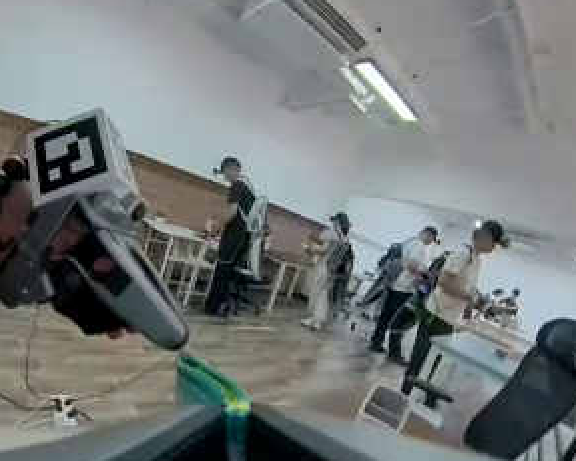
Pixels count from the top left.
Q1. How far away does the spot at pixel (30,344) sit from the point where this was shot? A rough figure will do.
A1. 1.3 m.

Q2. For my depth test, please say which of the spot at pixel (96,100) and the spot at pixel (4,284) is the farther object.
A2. The spot at pixel (96,100).

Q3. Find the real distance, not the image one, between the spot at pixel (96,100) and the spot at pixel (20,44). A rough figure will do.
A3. 0.9 m.

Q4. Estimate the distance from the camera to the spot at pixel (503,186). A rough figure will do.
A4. 3.6 m.

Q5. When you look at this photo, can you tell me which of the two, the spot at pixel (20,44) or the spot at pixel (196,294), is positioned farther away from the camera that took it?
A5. The spot at pixel (196,294).

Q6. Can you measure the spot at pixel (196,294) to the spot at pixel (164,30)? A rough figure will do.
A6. 3.0 m.

